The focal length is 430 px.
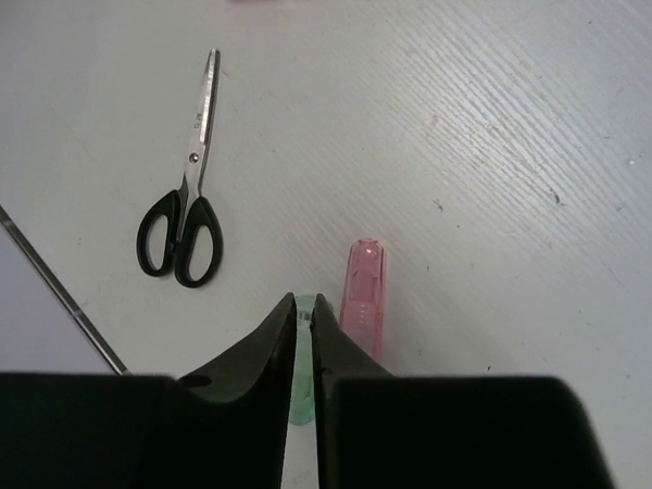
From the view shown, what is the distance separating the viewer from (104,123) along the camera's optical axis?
12.14 inches

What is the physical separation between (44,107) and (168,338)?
0.662 feet

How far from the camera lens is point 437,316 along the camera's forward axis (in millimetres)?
252

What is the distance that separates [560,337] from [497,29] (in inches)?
6.80

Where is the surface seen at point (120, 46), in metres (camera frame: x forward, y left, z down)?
(0.301, 0.146, -0.140)

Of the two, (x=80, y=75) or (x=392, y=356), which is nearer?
(x=392, y=356)

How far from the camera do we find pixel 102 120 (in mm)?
309

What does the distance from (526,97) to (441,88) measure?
0.149 ft

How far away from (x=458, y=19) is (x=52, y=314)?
0.355 metres

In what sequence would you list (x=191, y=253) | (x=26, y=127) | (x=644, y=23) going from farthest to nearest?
(x=26, y=127)
(x=191, y=253)
(x=644, y=23)

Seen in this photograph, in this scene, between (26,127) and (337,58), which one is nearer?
(337,58)

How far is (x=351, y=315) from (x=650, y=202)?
0.169m

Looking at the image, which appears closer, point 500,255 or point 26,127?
point 500,255

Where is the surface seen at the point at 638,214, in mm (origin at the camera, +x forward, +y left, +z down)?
(221, -162, -15)

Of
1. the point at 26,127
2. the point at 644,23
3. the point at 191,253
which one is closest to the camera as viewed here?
the point at 644,23

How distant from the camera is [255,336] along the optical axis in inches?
4.13

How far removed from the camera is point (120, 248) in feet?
1.022

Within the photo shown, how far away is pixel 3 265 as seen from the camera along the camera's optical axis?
0.343m

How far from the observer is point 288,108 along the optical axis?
270 mm

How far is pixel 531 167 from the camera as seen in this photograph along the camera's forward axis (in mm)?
234

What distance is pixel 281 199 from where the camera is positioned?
27.4 centimetres

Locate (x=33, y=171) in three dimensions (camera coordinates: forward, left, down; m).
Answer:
(0.330, 0.230, -0.058)

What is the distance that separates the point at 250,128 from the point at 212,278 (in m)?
0.104
